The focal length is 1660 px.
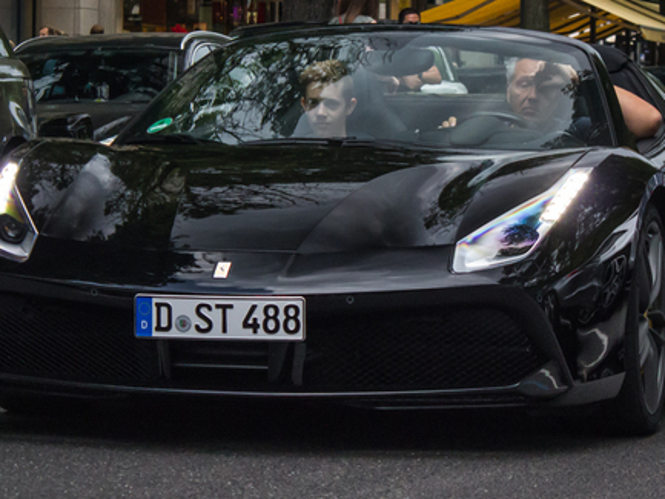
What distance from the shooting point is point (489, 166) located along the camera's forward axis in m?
4.92

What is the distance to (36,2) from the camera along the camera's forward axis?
27.7m

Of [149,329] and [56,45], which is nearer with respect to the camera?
[149,329]

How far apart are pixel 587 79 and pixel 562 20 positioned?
2881cm

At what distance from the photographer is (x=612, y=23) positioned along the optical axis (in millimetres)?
34840

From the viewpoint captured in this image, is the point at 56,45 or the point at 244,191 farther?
the point at 56,45

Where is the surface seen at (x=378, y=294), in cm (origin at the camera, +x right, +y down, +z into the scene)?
(12, 12, 439)

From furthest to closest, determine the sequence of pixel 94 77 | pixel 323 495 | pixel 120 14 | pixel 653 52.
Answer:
pixel 653 52 > pixel 120 14 > pixel 94 77 > pixel 323 495

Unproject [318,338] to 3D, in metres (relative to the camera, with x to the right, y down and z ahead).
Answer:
(-0.04, 0.24, 4.44)

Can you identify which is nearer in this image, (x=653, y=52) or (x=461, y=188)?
(x=461, y=188)

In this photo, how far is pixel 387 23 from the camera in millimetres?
6309

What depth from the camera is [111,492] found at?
13.3 feet

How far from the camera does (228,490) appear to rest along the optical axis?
4.09 metres

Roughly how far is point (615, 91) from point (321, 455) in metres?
1.91

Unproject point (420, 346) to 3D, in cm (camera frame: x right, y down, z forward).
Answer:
(23, 26, 447)

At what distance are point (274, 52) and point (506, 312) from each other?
1748 millimetres

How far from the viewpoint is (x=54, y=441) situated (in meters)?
4.71

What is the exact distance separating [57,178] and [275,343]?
0.95m

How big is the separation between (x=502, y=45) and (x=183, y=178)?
1425 millimetres

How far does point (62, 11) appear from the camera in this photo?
90.7ft

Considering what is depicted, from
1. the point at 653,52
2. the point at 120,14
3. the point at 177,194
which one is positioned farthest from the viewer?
the point at 653,52

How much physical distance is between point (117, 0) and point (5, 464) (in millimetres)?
25099

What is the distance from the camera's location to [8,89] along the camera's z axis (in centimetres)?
997
